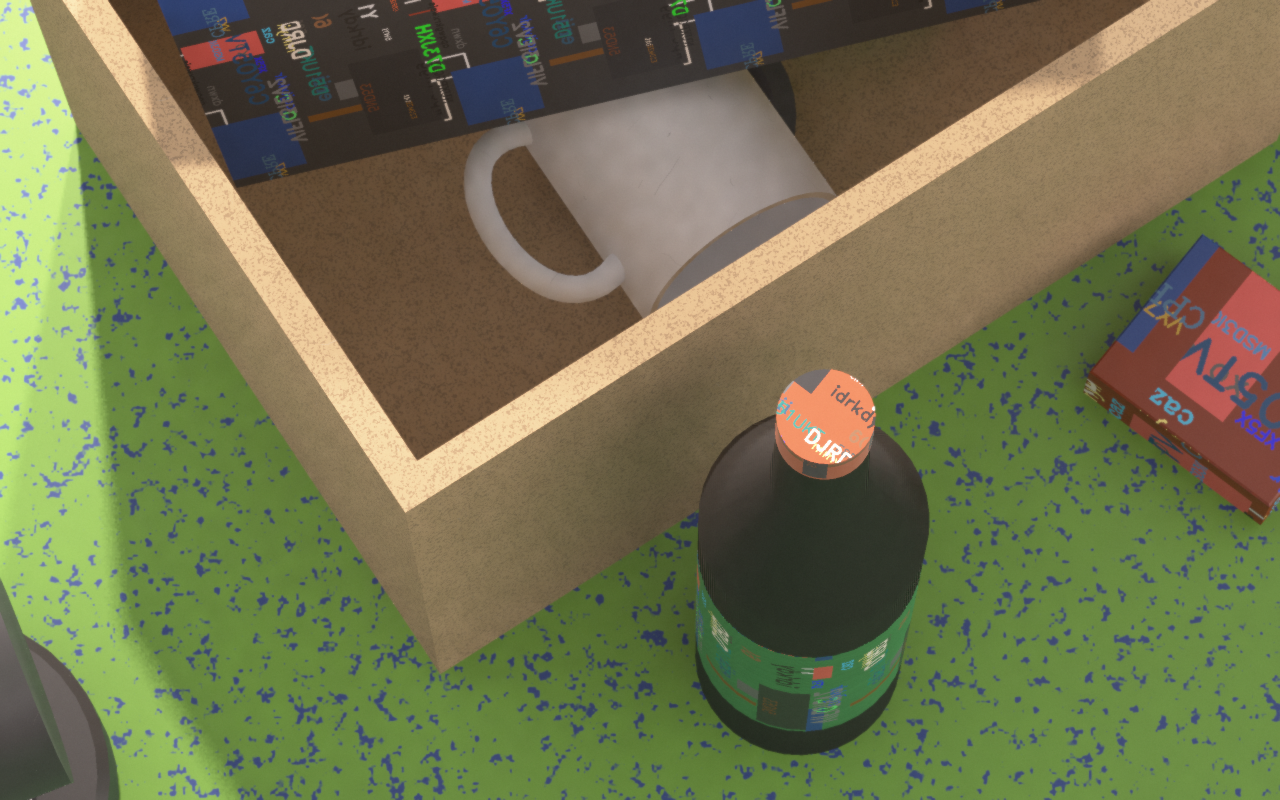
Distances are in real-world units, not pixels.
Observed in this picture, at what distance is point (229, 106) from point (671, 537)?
245 millimetres

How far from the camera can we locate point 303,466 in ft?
5.299

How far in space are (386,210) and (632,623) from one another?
18.7cm

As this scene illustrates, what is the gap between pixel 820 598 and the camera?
139.4 centimetres

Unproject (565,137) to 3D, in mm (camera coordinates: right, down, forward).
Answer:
(-27, -94, 1553)

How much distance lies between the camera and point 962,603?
63.04 inches

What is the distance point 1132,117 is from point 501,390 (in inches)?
10.72

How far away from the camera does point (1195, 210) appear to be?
1646 millimetres

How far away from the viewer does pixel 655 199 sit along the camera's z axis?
1531 millimetres

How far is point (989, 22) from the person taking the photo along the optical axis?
1.666 metres

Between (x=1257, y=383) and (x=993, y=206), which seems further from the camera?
(x=1257, y=383)

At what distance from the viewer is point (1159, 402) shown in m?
1.596

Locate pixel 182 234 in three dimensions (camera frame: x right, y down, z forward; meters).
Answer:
(-0.161, -0.058, 1.526)

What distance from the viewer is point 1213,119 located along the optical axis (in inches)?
61.75

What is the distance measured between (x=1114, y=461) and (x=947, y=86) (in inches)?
6.32

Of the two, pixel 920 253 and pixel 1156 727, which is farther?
pixel 1156 727

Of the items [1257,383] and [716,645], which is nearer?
[716,645]
